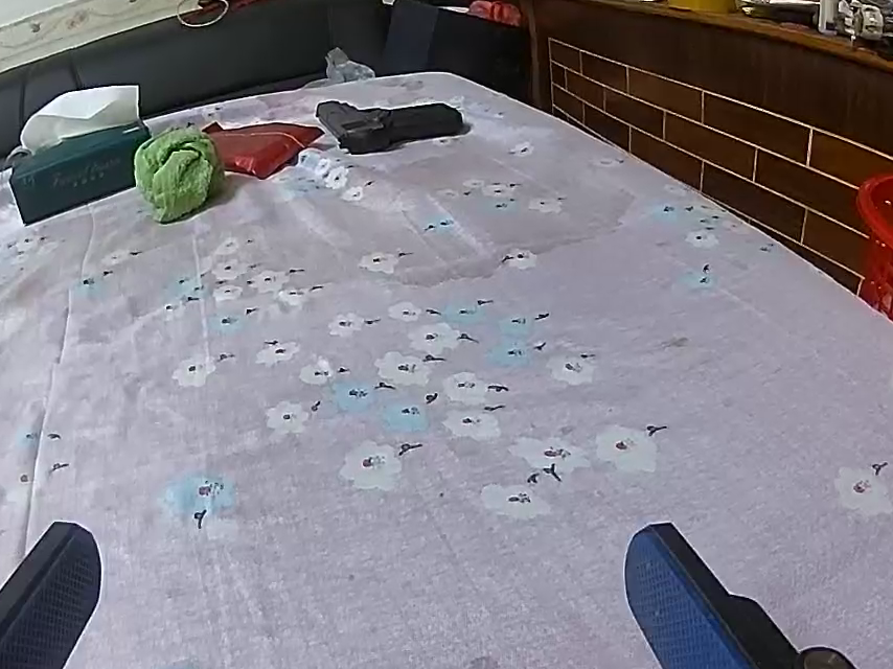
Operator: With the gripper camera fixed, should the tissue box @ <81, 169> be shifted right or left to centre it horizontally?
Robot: right
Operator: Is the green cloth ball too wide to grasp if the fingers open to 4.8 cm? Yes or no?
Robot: yes
